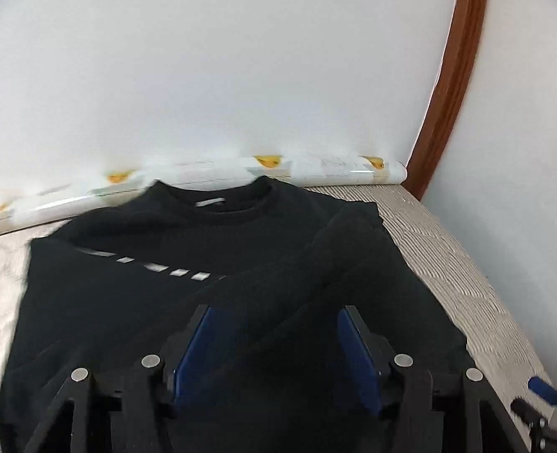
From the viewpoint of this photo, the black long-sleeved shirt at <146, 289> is 9.2 inches away.
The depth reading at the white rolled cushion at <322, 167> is 17.1 inches.
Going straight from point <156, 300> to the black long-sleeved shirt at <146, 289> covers 0.8 inches.
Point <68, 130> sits 10.2 inches from the camera.
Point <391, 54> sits 13.4 inches from the camera.
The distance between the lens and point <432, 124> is 18.8 inches.
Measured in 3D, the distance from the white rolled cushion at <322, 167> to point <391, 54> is 9.8 inches.
